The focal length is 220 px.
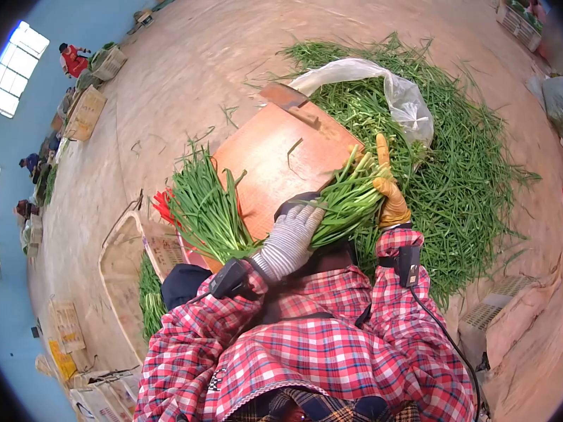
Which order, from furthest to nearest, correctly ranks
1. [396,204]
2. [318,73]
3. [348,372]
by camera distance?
[318,73] → [396,204] → [348,372]

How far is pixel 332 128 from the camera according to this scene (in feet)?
1.995

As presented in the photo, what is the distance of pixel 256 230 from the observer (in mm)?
621

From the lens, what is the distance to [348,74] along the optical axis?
638 mm

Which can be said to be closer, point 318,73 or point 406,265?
point 406,265

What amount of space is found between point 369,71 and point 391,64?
0.484m

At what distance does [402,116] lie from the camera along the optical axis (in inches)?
23.37

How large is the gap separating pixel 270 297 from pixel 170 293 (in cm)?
28.5

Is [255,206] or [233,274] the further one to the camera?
[255,206]

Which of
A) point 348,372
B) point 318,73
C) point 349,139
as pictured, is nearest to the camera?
point 348,372

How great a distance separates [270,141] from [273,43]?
969 millimetres

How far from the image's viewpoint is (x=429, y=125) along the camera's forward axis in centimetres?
60.1

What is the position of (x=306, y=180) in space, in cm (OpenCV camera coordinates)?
(6.9, -8.6, 60.4)

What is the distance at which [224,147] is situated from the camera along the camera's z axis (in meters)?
0.698

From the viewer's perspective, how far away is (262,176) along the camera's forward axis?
640 mm

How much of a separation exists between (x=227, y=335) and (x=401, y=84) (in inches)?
35.80

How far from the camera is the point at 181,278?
1.719ft

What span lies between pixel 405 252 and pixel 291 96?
0.598 metres

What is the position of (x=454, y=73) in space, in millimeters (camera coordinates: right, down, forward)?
(1036, -847, 788)

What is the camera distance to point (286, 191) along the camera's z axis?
61.9 cm

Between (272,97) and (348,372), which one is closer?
(348,372)

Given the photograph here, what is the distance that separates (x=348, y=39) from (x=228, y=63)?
777 millimetres

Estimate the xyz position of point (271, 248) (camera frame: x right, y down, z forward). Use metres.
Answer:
(-0.017, 0.066, 0.375)
